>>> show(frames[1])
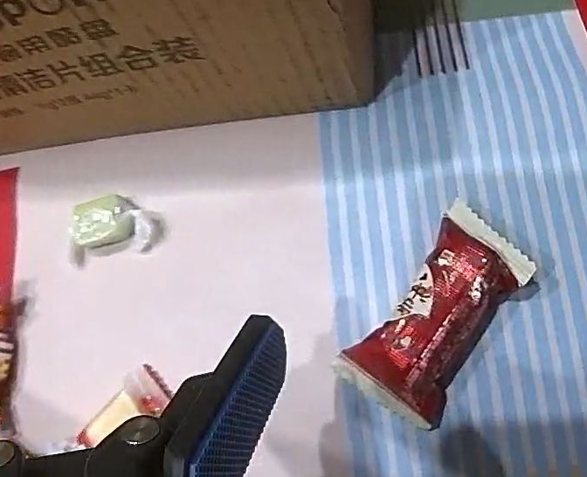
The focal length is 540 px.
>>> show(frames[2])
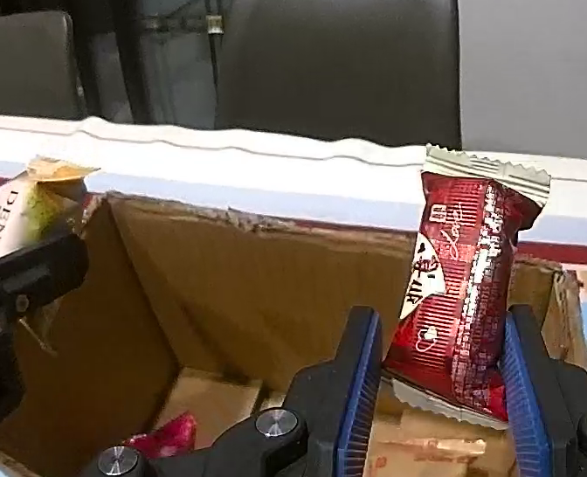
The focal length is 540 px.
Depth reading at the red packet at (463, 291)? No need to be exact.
4 inches.
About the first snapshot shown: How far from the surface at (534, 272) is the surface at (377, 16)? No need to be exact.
5 inches.
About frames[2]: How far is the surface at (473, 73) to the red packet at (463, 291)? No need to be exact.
49 inches.
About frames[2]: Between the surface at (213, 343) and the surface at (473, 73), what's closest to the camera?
The surface at (213, 343).
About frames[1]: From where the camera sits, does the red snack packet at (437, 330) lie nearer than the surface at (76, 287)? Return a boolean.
True
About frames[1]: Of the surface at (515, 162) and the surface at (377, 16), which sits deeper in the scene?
The surface at (377, 16).
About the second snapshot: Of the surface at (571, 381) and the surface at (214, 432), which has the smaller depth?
The surface at (571, 381).
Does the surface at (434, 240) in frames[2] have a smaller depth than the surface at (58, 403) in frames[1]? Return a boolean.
True
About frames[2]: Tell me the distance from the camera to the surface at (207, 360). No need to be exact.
14 inches.
